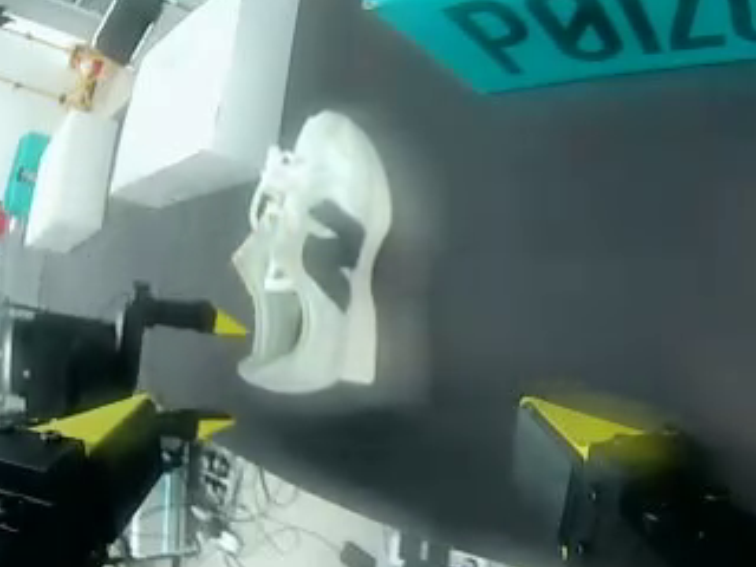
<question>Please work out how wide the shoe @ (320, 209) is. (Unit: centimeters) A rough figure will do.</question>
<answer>13 cm</answer>
